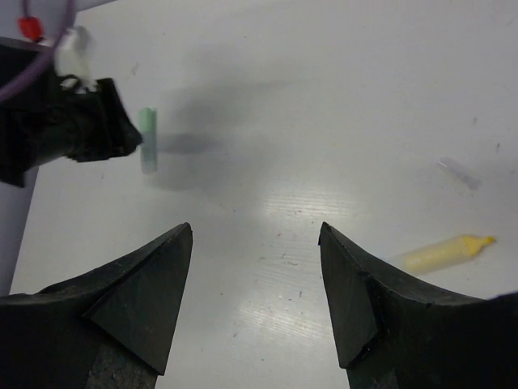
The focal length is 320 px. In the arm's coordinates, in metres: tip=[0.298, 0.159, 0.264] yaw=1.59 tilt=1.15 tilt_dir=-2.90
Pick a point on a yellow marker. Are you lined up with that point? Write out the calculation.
Yellow marker: at (452, 251)
Spot straight below the gripper: (362, 252)
Gap right in the picture ≈ 0.091 m
Gap up in the picture ≈ -0.002 m
Picture right, in the arm's axes = (cos(yaw), sin(yaw)) = (cos(1.59), sin(1.59)) = (-0.019, 1.000)
Picture up, in the arm's axes = (-sin(yaw), cos(yaw)) = (-1.000, -0.019)
Move = gap right · picture right + gap up · picture up = 0.091 · (-0.019, 1.000) + (-0.002) · (-1.000, -0.019) = (0.000, 0.091) m
Target = tip + move = (0.298, 0.159) + (0.000, 0.091) = (0.298, 0.250) m
Distance to move = √(0.000² + 0.091²) = 0.091 m
Lined up (within 0.02 m)? 0.091 ≥ 0.02, so no
